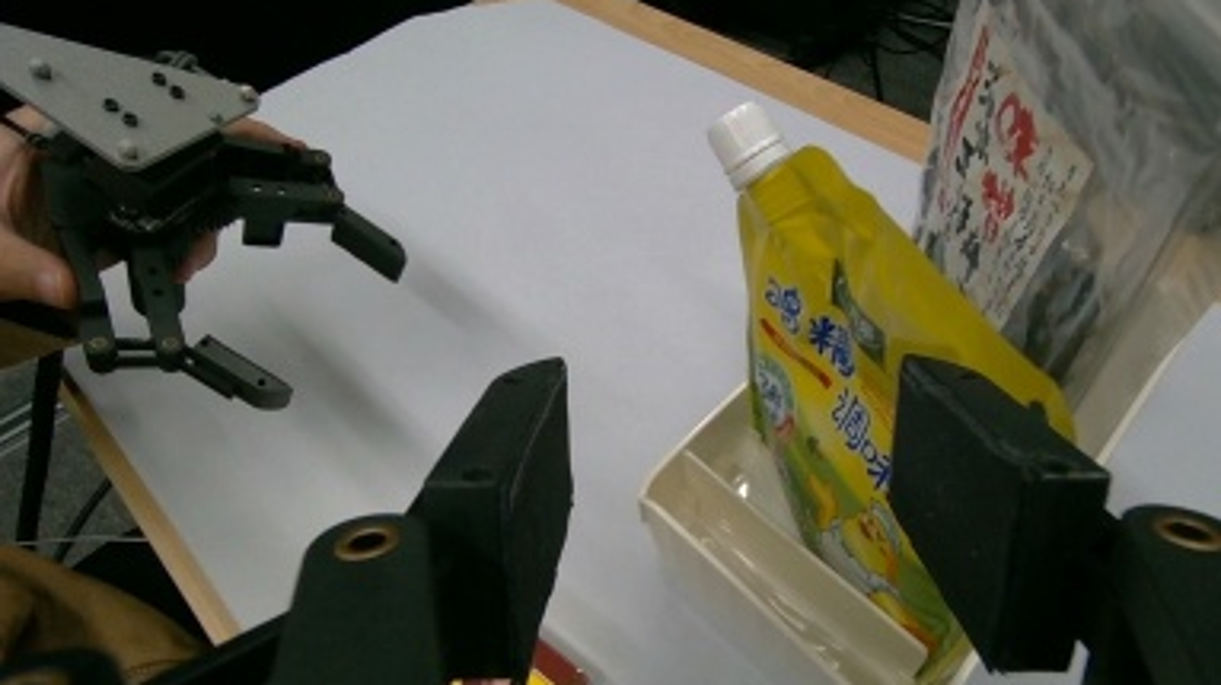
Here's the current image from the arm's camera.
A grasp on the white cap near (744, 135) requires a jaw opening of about 1.9 cm.
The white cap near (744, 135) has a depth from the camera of 20.7 cm.
